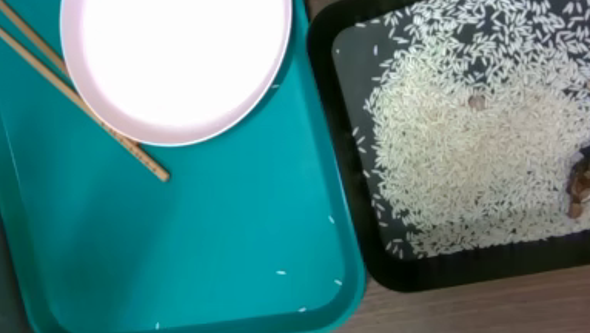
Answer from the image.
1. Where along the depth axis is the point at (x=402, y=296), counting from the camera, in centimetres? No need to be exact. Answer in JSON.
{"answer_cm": 36}
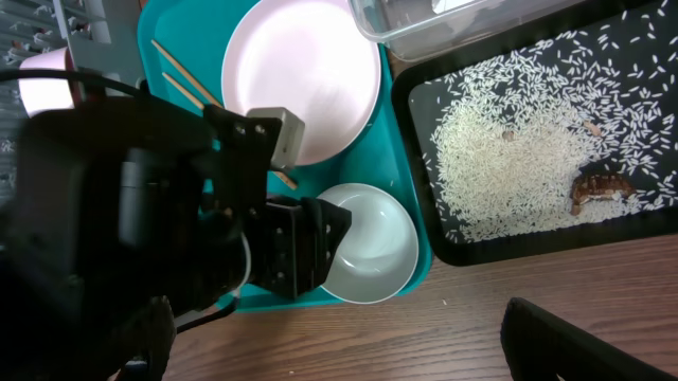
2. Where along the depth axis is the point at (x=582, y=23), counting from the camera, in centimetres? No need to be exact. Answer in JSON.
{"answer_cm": 28}
